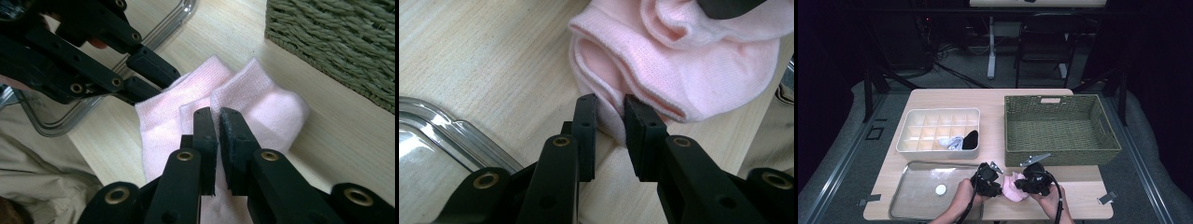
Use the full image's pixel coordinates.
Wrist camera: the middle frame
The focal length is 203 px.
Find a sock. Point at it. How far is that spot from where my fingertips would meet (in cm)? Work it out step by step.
Where the fingertips would meet: pixel (614, 115), depth: about 11.2 cm
Sock: pixel (701, 70), depth: about 8.6 cm
Forward = object depth - fingertip depth = 8.6 - 11.2 = -2.6 cm
Right of the fingertips: about 3.5 cm
Down from the fingertips: about -2.0 cm
Total distance = sqrt(forward^2 + right^2 + down^2) = sqrt((-2.6)^2 + 3.5^2 + (-2.0)^2) = 4.8 cm
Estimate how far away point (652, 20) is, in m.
0.081
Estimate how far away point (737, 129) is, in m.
0.134
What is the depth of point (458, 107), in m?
0.101
